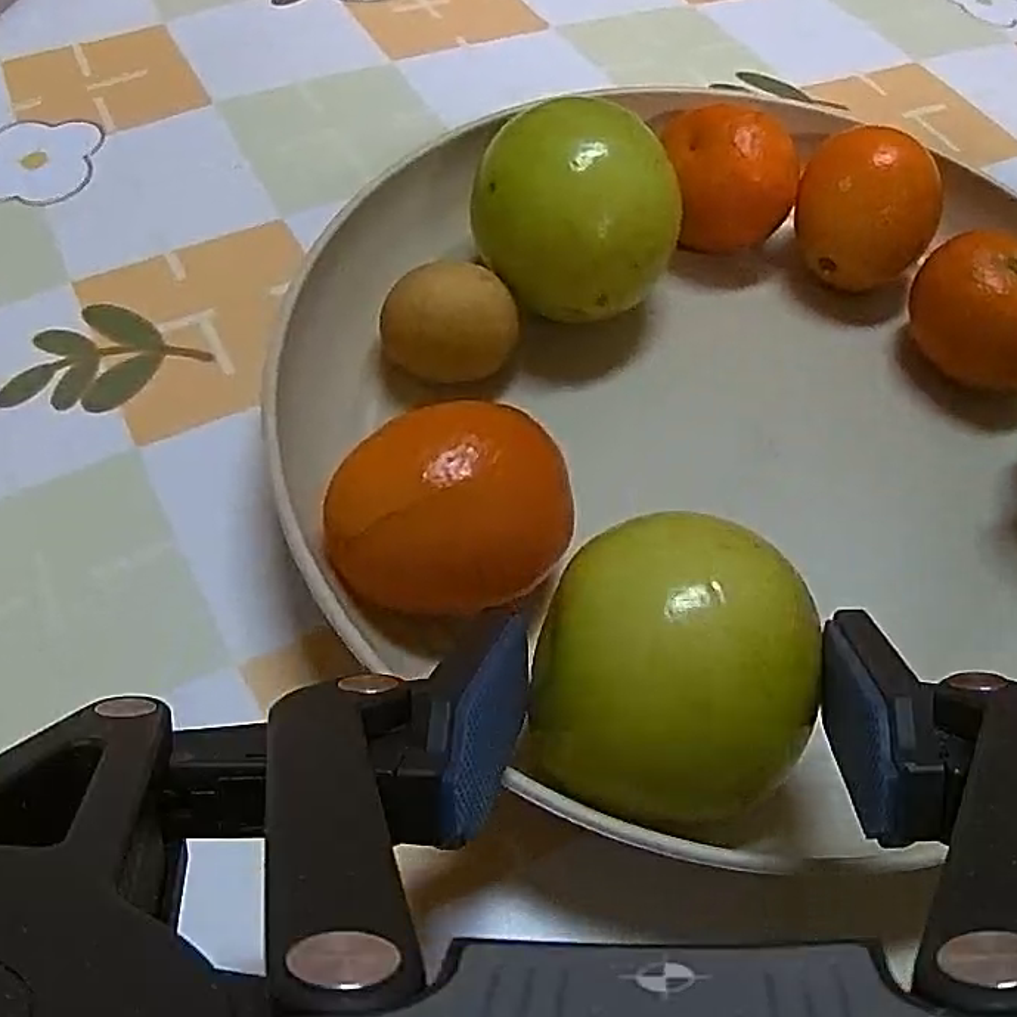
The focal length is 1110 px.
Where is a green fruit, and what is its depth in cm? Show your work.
Pixel: (576, 208)
Endpoints: (548, 100), (603, 321)
Apparent size = √((603 − 548)² + (321 − 100)²) = 228 px
Physical size ≈ 4.8 cm
Distance from the camera = focal length × physical size ÷ apparent size = 1110 × 4.8 ÷ 228 = 23.4 cm
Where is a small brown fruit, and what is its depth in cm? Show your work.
Pixel: (447, 322)
Endpoints: (378, 324), (521, 324)
Apparent size = 521 − 378 = 143 px
Physical size ≈ 2.9 cm
Distance from the camera = focal length × physical size ÷ apparent size = 1110 × 2.9 ÷ 143 = 22.5 cm
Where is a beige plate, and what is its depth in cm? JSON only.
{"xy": [836, 442], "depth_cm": 23.7}
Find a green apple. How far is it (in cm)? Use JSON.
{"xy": [673, 684], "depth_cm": 13.6}
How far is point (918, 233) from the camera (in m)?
0.255
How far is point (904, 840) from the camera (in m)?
0.103
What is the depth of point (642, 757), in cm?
13.7
